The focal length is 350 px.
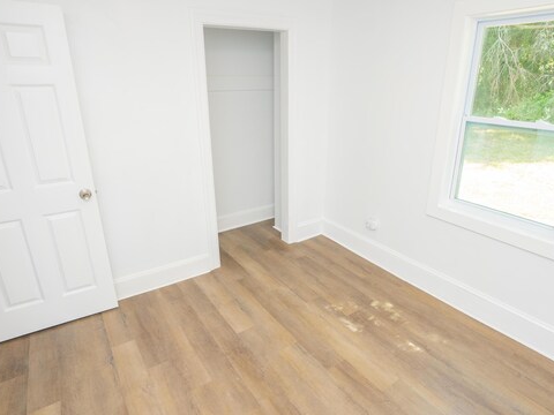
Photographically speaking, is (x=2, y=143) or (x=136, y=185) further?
(x=136, y=185)

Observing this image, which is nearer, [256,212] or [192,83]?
[192,83]

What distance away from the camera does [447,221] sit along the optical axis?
265cm

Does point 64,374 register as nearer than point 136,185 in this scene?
Yes

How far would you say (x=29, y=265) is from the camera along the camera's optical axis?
96.8 inches

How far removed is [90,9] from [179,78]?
67cm

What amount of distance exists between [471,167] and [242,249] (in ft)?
7.58

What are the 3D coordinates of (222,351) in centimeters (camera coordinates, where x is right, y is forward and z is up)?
(-36, 236, -97)

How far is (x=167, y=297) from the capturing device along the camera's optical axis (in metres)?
2.94

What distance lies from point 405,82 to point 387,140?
0.50 metres

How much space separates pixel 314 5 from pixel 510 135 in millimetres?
2077

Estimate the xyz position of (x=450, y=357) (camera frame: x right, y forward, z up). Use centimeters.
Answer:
(116, 224, -100)

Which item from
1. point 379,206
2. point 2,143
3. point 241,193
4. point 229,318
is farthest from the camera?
point 241,193

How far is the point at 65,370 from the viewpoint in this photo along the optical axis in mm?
2253

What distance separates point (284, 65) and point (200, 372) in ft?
8.71

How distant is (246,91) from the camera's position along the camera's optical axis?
12.7ft

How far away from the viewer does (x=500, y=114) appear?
2.30 m

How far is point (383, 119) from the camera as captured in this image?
3.00 m

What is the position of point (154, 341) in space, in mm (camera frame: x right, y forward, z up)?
(-849, 2468, -937)

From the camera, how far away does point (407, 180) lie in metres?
2.91

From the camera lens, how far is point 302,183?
12.3 ft

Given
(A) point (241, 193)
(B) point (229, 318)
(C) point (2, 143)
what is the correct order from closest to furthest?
(C) point (2, 143), (B) point (229, 318), (A) point (241, 193)

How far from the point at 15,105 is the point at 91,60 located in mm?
539
